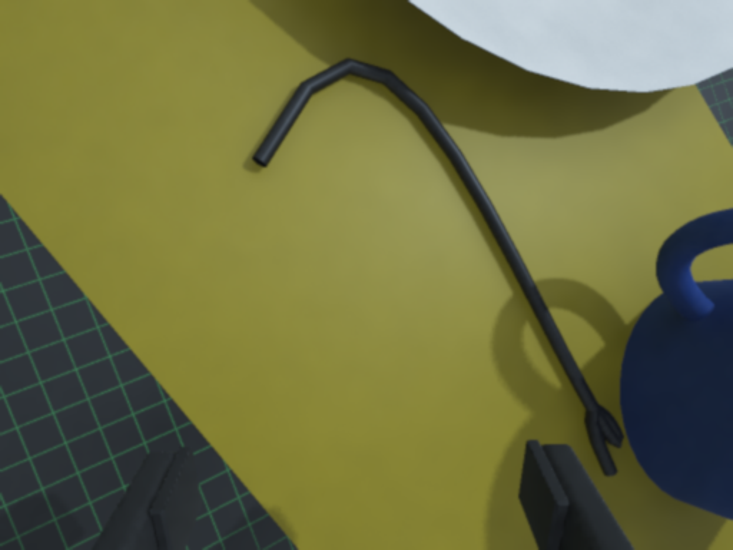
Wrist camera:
Prompt: Work out how much the end effector should move sideways and vertically to point at point (516, 527). I need it in cm. Format: JSON Positive means right and up.
Response: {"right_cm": 5, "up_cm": -7}

Prompt: Work out how much the end effector should move sideways and vertically to point at point (445, 311). I need it in cm. Format: JSON Count right and up as positive.
Response: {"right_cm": 3, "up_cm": 0}

Prompt: Are my finger tips less than 11 centimeters off from point (451, 438)? Format: JSON
Response: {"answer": true}

Prompt: Please tell me the depth of point (516, 527) as seen from the camera. I need it in cm. Format: JSON
Response: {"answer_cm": 16}

